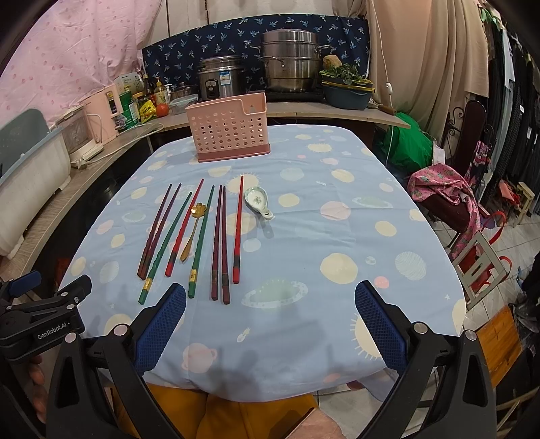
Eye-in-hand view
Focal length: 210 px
more remote of the point at (203, 376) and the point at (292, 284)	the point at (292, 284)
3D distance between the point at (203, 376) and the point at (354, 234)	0.263 meters
the point at (395, 321) range from camera	0.072 meters
the point at (399, 73) depth estimate	0.797 meters
the point at (126, 304) depth value	0.221 meters
